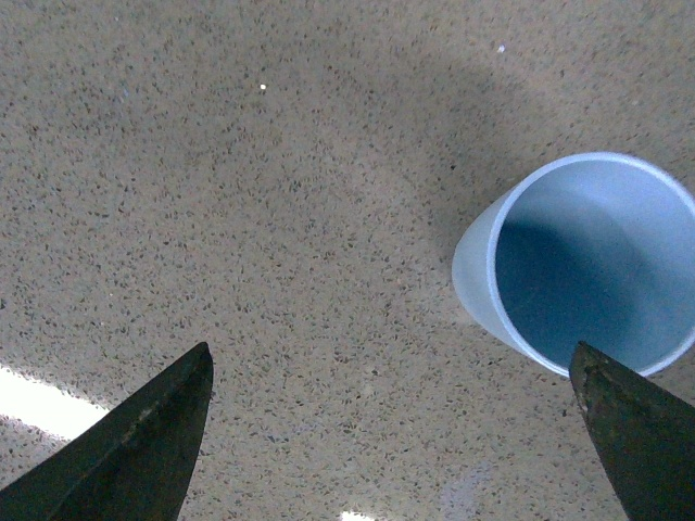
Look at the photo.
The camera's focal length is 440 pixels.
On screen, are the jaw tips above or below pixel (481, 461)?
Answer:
Above.
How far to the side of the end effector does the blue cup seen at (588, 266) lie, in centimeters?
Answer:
10.6 cm to the right.
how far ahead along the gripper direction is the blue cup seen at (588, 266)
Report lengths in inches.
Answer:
3.9 in.
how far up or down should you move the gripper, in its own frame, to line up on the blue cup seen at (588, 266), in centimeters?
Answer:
3.3 cm down.
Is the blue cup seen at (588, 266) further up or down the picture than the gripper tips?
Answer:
Up.
